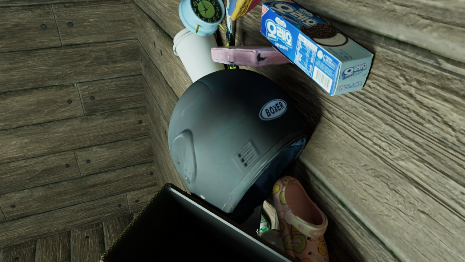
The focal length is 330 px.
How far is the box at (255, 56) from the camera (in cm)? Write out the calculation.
Opposite edges: (211, 58), (289, 60)
True span ≈ 16.1 cm
Span in the image = √((289 - 211)² + (60 - 58)²) = 78 px
Depth = focal length × true span / span in the image = 330 × 16.1 / 78 = 68.1 cm
